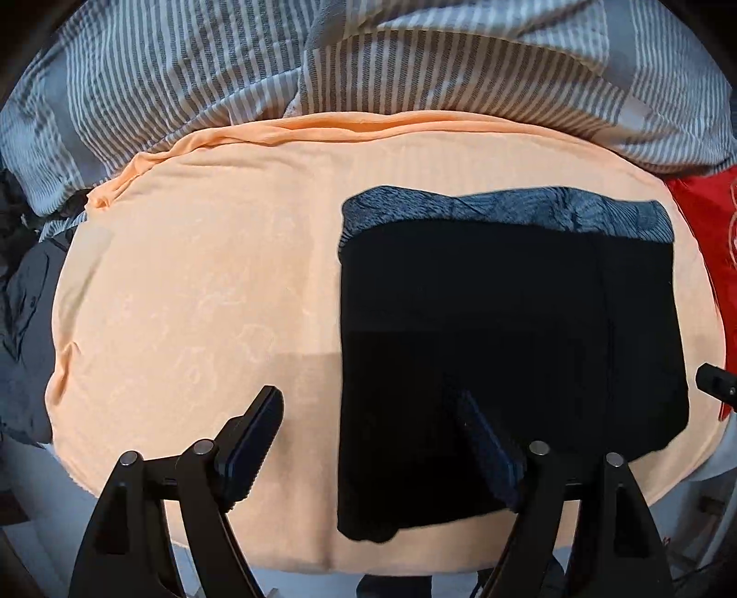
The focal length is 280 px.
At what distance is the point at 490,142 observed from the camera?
26.5cm

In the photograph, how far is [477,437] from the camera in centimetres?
8.7

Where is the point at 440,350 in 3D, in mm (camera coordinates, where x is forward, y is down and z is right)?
(124, 17, 31)

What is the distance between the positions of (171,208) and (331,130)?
8.07 inches

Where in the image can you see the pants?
(506, 322)

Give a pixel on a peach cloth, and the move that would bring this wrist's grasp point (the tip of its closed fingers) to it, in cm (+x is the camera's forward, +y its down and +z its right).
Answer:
(207, 275), offset (9.9, -6.9, -15.1)

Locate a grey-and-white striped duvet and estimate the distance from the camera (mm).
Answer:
(368,69), 218 mm

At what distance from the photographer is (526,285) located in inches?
5.17

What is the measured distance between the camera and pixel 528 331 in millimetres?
125

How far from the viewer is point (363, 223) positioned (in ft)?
0.504

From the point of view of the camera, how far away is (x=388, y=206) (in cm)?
15.1

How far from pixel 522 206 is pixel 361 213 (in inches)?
3.79

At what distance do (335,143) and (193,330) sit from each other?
24.4cm

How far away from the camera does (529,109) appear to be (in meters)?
0.238

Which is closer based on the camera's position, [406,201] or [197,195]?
[406,201]

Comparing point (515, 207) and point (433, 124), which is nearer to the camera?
point (515, 207)

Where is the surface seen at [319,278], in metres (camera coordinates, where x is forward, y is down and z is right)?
(0.237, -0.029, -0.044)

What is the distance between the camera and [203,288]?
22.6cm

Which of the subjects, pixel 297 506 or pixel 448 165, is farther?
pixel 448 165

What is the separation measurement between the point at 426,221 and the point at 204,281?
0.662 ft
